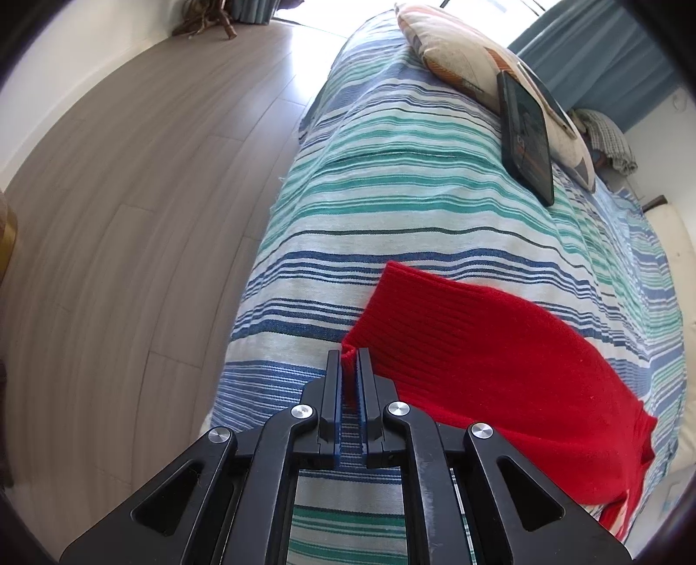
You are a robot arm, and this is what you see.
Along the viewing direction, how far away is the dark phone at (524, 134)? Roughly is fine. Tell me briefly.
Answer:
I'd say 161 millimeters.
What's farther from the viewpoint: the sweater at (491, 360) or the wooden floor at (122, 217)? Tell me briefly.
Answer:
Probably the wooden floor.
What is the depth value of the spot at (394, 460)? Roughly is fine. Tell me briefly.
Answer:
Somewhere near 62 millimeters.
